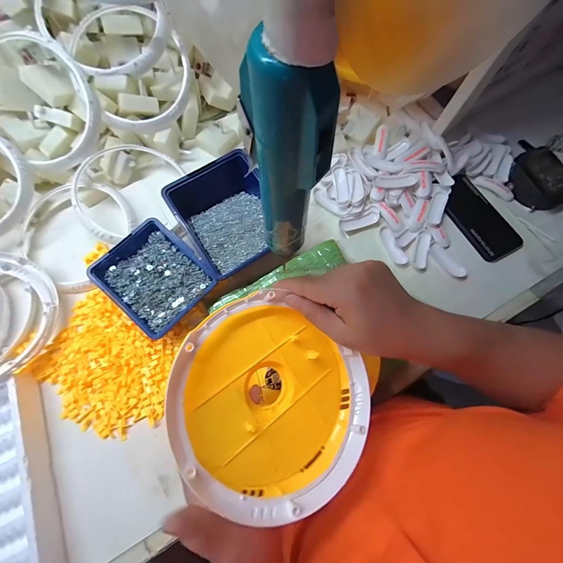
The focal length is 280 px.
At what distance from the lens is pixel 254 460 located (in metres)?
0.251

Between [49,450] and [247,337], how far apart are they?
33.3 cm

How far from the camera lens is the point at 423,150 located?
0.490m

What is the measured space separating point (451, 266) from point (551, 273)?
0.164m

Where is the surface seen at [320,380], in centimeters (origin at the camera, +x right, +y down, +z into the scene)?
(4.1, 10.5, 29.5)

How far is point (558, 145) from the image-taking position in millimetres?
452

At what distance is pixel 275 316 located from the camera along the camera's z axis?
0.282m

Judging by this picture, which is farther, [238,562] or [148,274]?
[148,274]

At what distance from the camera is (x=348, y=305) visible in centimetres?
24.0

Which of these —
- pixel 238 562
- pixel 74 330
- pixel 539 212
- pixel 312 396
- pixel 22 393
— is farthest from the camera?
pixel 539 212

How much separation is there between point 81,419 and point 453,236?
24.80 inches

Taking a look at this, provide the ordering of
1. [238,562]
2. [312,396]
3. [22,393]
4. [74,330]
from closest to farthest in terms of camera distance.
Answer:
1. [238,562]
2. [312,396]
3. [22,393]
4. [74,330]

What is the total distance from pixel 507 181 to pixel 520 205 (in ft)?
0.158

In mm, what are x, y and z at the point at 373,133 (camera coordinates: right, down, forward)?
(172, -276, 518)

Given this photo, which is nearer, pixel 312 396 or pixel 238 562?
pixel 238 562

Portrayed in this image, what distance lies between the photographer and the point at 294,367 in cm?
28.3

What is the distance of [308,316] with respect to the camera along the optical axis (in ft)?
0.884

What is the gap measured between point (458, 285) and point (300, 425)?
342 millimetres

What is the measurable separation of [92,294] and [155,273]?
0.115m

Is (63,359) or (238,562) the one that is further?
(63,359)

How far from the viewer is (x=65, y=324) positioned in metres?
0.421

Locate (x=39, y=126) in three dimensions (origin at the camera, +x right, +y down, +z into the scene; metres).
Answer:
(-0.398, -0.255, 0.456)

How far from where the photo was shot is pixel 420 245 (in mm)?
457
